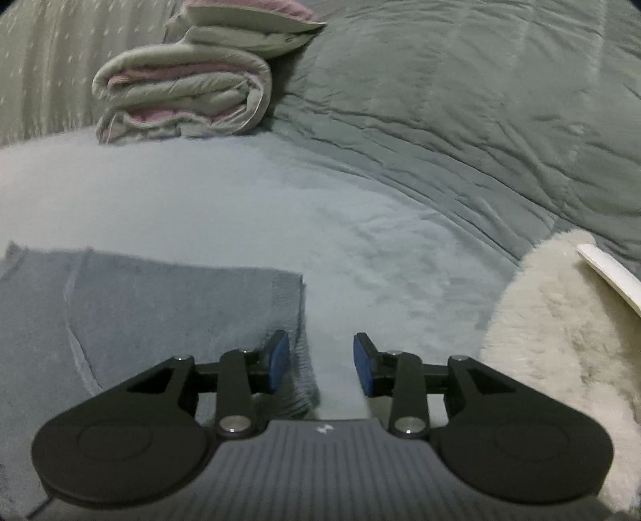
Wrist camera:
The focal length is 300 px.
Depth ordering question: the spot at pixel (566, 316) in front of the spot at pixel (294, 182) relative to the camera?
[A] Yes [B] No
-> [A] Yes
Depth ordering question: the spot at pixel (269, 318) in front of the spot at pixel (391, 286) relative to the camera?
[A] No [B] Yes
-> [B] Yes
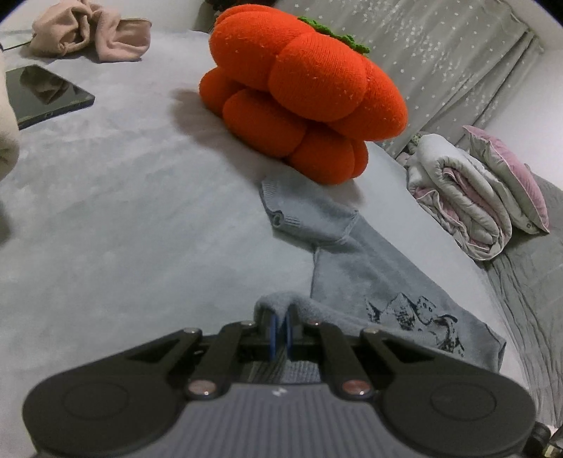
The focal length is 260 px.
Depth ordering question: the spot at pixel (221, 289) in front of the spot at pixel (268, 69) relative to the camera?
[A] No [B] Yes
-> [B] Yes
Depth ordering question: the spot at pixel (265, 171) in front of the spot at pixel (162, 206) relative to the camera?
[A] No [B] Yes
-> [A] No
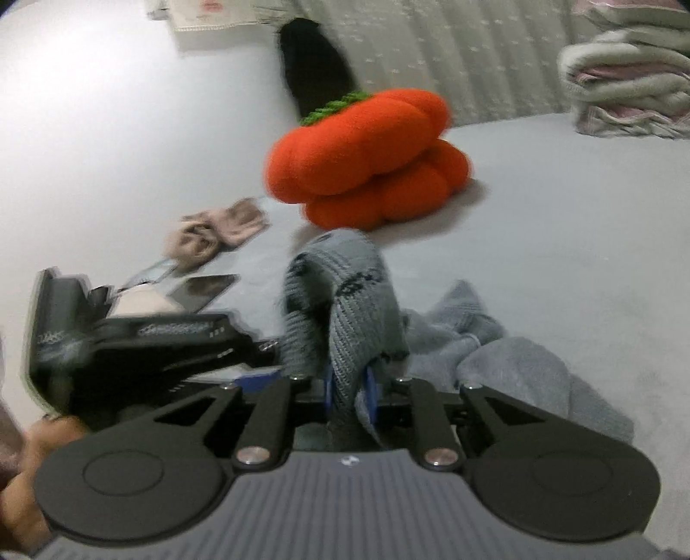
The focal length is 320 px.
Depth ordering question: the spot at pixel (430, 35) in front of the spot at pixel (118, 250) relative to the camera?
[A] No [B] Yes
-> [A] No
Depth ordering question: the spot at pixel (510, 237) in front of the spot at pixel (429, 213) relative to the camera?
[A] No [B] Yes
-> [B] Yes
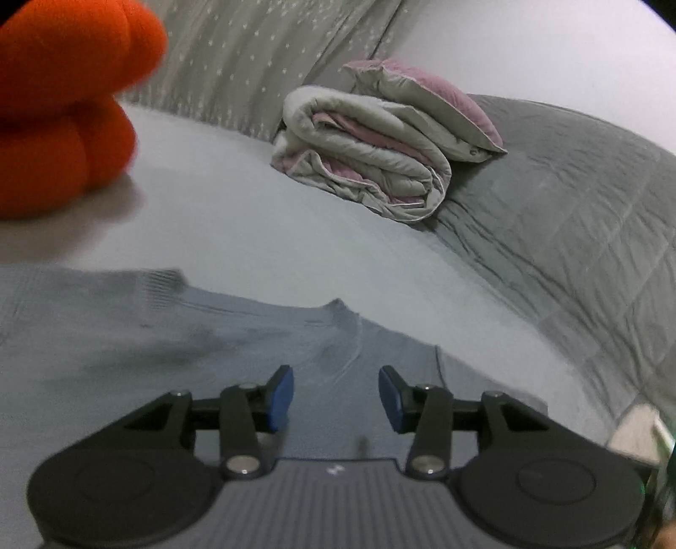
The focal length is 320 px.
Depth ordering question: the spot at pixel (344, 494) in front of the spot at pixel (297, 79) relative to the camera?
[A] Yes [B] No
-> [A] Yes
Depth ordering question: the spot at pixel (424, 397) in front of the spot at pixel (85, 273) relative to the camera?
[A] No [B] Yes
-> [B] Yes
